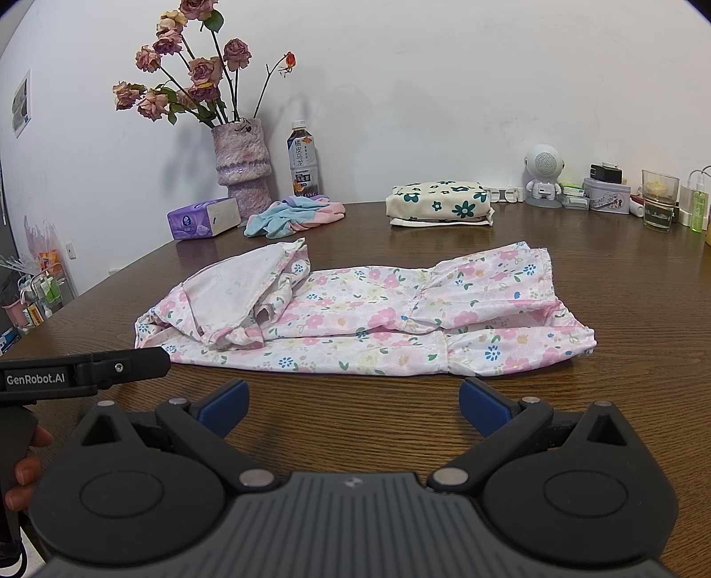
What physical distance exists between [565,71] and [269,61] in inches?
27.94

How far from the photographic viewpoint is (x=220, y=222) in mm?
639

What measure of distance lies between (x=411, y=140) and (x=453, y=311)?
0.588 m

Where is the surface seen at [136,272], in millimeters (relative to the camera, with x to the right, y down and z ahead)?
(-402, -51, 513)

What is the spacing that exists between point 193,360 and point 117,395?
0.076m

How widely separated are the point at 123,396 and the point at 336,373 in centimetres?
17.4

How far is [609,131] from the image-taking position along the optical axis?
514mm

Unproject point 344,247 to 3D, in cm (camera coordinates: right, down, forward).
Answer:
(-1.4, -7.3, 45.2)

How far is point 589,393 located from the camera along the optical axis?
0.159m

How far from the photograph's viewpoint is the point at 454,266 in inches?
11.52

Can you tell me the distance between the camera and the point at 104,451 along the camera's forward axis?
0.051 meters

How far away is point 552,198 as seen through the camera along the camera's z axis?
1.915ft

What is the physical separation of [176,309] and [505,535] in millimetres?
290

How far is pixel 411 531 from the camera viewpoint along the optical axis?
43 millimetres

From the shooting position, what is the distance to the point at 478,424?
11.3cm

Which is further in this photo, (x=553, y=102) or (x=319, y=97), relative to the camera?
(x=319, y=97)

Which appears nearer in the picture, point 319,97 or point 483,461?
point 483,461

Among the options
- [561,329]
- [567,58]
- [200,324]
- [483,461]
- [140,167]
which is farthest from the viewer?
[140,167]

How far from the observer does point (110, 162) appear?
92.6cm

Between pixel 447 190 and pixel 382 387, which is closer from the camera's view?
pixel 382 387

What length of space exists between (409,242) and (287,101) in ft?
1.776

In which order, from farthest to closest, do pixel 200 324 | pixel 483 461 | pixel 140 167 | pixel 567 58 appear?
pixel 140 167
pixel 567 58
pixel 200 324
pixel 483 461

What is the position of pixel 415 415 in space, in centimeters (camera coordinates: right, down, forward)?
(3.3, 6.3, 17.1)
